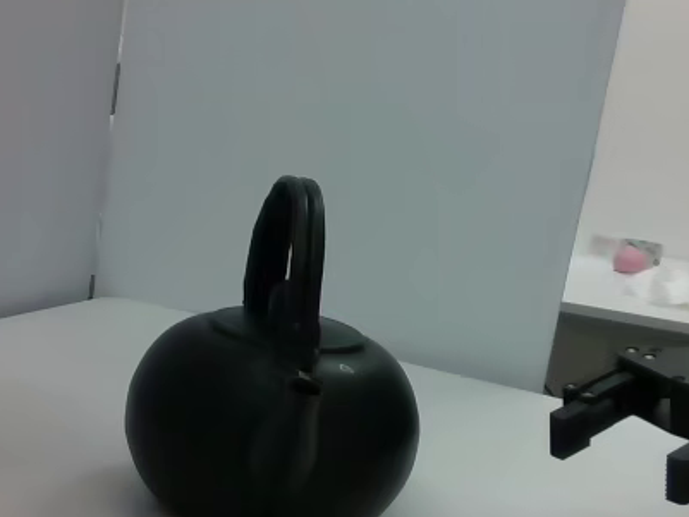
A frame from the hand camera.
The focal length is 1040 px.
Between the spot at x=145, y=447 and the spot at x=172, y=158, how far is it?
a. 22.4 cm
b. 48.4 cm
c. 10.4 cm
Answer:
b.
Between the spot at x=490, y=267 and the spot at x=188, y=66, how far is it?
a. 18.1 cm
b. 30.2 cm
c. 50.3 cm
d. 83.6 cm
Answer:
b.
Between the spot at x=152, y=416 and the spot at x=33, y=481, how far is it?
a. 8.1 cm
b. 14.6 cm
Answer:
a.
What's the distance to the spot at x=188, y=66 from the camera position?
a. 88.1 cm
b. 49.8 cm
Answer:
a.
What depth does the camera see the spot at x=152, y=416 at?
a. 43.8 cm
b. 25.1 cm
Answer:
a.
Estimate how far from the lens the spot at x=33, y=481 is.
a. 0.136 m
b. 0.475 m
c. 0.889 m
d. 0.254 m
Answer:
b.
